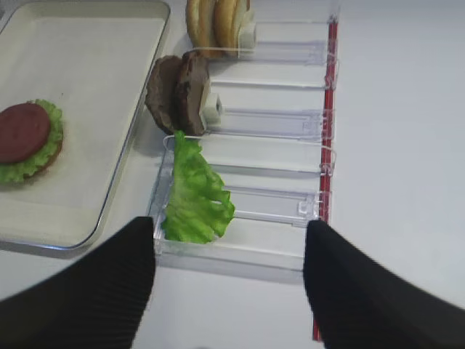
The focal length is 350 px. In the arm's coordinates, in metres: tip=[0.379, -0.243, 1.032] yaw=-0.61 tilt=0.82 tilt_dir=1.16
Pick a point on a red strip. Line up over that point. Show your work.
Red strip: pixel (325, 182)
Where the gripper would land: (282, 291)
Gap right in the image: about 0.049 m
Gap up in the image: about 0.108 m
Image right, in the arm's axes = (cos(yaw), sin(yaw)) = (cos(-0.61), sin(-0.61)) = (0.820, -0.573)
Image up, in the arm's axes = (-sin(yaw), cos(yaw)) = (0.573, 0.820)
Move = gap right * image right + gap up * image up = 0.049 * (0.820, -0.573) + 0.108 * (0.573, 0.820) = (0.102, 0.060) m
Goal = tip + move = (0.379, -0.243) + (0.102, 0.060) = (0.481, -0.183) m
Distance to move = sqrt(0.102^2 + 0.060^2) = 0.118 m
Lined up before moving (within 0.02 m)? 0.118 >= 0.02, so no
